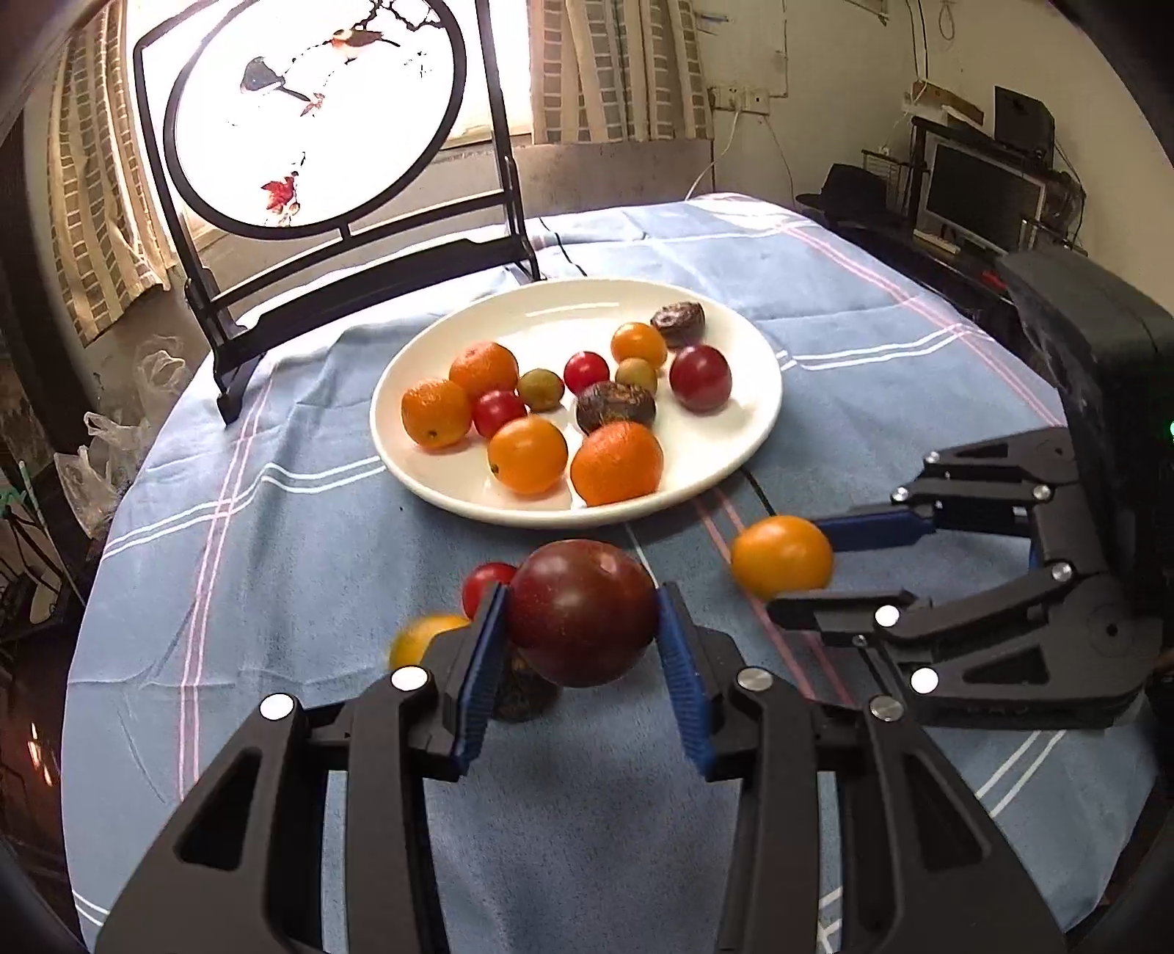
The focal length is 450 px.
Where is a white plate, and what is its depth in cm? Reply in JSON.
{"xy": [544, 323], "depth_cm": 35.2}
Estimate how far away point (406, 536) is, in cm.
22.7
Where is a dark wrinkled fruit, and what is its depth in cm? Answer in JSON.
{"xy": [609, 402], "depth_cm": 24.0}
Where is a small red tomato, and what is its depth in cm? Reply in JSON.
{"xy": [495, 409], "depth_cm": 24.6}
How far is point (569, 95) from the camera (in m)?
0.703
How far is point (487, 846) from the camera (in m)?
0.123
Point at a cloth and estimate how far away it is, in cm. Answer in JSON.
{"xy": [580, 836], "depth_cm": 12.6}
